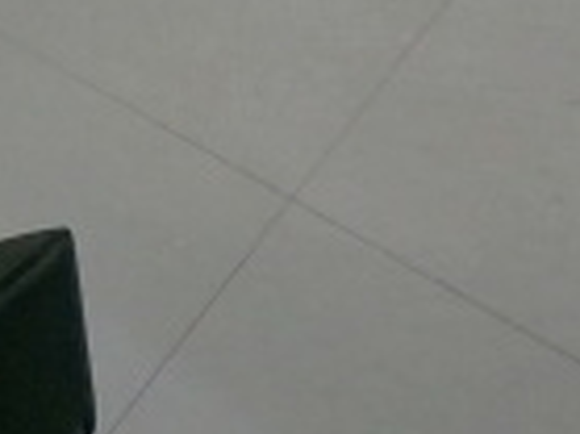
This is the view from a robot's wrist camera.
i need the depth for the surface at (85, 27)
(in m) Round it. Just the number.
0.24
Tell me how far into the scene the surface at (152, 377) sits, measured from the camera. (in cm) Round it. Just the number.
19
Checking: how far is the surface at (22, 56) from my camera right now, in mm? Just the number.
238
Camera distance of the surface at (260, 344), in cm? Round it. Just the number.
19
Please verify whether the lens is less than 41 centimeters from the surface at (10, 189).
Yep
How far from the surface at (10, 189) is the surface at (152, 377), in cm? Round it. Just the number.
6
